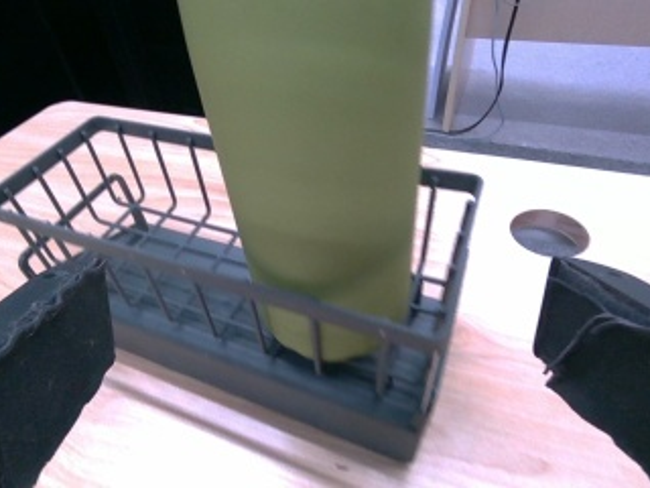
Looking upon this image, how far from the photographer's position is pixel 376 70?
0.112 metres

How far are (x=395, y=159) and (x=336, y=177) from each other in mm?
19

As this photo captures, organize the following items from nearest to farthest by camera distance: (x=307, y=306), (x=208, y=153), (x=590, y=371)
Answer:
1. (x=590, y=371)
2. (x=307, y=306)
3. (x=208, y=153)

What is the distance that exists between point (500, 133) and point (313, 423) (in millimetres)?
1529

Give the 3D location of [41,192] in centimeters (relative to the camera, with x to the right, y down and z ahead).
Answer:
(-26.5, -4.8, 38.9)

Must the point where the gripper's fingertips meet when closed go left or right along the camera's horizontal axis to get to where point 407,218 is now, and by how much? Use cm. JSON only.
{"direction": "right", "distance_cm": 2.9}

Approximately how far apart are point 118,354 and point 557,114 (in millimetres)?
1649

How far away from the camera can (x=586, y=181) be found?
0.358 meters

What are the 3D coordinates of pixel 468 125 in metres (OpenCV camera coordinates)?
(0.490, -0.411, 1.572)

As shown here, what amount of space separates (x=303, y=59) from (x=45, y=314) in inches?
3.14

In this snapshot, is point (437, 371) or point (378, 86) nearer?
point (378, 86)

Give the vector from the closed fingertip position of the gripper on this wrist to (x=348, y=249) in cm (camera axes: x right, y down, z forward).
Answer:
(0.9, -0.5, 3.6)

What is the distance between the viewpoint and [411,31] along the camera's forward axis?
0.112m

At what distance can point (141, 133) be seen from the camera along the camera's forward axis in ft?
0.847

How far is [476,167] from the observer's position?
378 millimetres

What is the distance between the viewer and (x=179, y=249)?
0.277 meters

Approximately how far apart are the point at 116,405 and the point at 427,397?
0.169 m

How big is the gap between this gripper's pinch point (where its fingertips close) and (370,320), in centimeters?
4.3

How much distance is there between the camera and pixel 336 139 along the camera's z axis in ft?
0.399

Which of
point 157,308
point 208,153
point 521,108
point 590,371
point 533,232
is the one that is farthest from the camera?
point 521,108

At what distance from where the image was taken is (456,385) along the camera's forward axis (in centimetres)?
24.0

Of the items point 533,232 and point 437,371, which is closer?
point 437,371

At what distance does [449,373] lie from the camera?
246 millimetres

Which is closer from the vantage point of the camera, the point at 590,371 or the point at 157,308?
the point at 590,371

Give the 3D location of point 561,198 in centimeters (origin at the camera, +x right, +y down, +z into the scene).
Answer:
(17.6, -3.4, 34.5)

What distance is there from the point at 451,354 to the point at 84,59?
4.423 feet

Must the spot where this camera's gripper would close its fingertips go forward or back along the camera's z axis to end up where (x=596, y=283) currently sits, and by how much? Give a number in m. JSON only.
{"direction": "back", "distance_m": 0.032}
